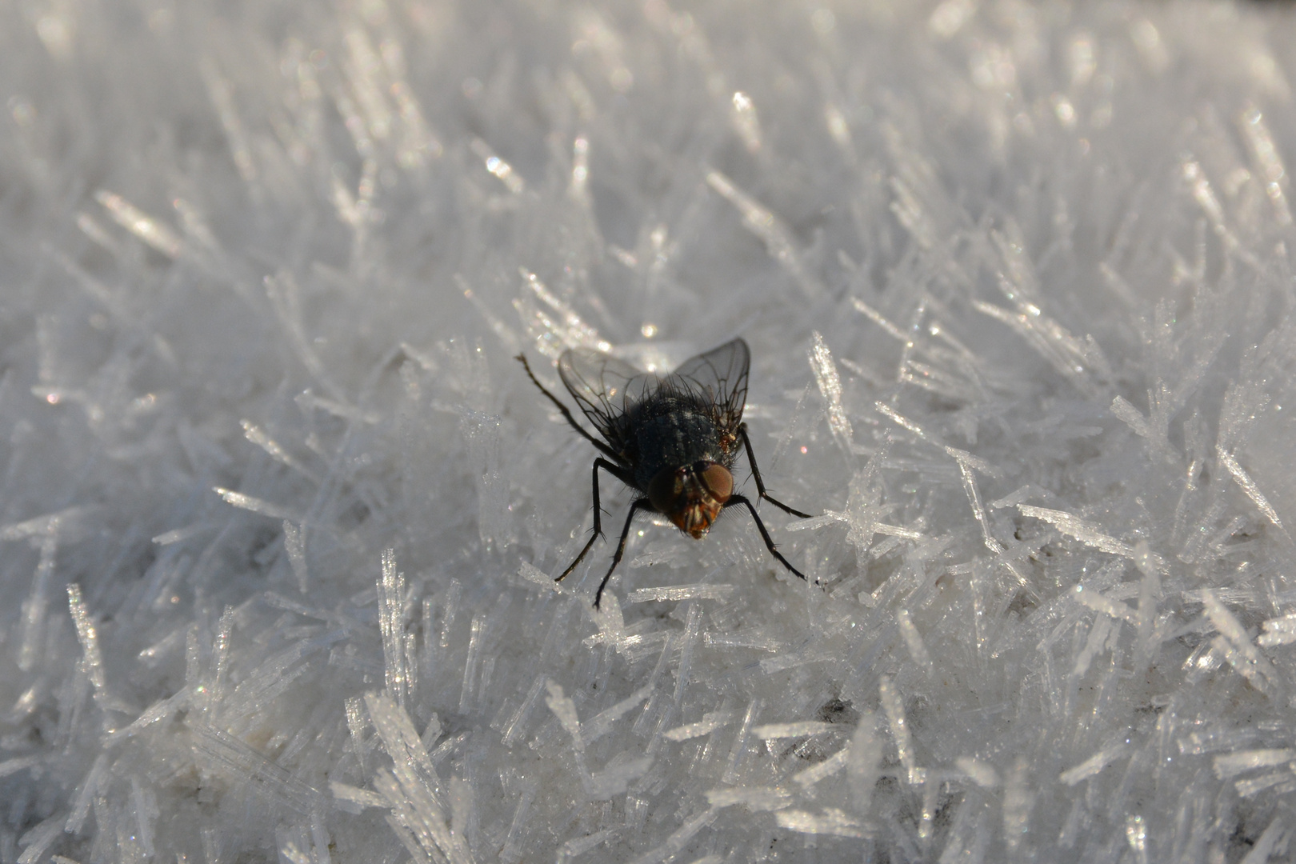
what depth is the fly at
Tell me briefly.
In camera coordinates, the fly has a depth of 4.2 cm.
